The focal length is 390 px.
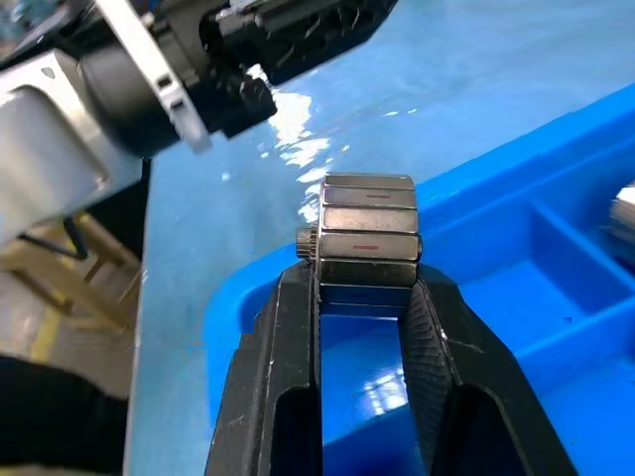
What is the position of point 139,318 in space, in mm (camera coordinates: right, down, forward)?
(-107, 49, 238)

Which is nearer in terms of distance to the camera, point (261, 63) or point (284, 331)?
point (284, 331)

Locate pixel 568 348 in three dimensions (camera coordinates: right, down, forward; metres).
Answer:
(0.074, 0.032, 0.113)

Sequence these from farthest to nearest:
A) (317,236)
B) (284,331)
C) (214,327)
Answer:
(214,327)
(317,236)
(284,331)

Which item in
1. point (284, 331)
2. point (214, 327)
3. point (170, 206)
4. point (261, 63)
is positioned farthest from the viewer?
point (170, 206)

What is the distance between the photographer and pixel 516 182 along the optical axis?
0.431 ft

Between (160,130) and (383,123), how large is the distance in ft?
0.623

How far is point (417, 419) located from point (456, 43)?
359 millimetres

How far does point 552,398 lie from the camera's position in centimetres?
12.7

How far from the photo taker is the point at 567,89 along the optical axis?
24.9cm

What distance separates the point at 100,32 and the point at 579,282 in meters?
0.191

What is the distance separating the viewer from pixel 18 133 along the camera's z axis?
124mm

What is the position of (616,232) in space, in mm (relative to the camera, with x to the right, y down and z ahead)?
(110, -2, 142)

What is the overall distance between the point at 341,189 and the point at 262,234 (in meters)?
0.162

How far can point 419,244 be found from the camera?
0.088m

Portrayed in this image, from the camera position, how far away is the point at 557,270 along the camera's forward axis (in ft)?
0.466

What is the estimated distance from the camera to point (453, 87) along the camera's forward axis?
29.7 cm

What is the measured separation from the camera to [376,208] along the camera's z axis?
93mm

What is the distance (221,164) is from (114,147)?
0.650 ft

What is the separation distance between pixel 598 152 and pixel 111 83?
0.171 metres

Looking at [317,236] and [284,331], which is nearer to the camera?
[284,331]

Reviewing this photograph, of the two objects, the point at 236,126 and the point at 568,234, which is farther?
the point at 236,126

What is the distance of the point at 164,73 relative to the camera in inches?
5.42
